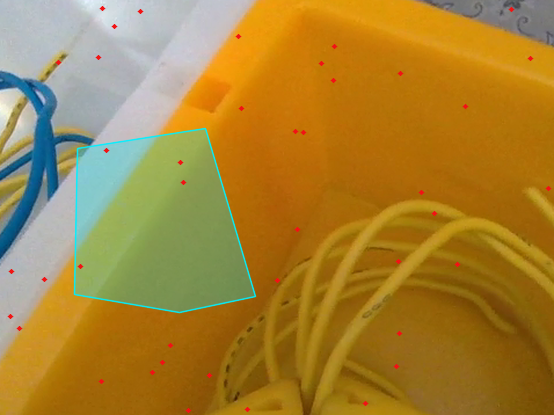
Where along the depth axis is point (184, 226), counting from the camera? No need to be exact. 0.08m
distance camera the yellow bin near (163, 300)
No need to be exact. 0.09m
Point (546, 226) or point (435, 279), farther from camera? Point (435, 279)
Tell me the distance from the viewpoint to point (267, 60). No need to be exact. 0.09m
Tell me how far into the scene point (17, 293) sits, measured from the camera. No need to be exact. 0.07m
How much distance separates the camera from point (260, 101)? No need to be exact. 0.09m
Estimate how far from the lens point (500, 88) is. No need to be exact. 0.08m
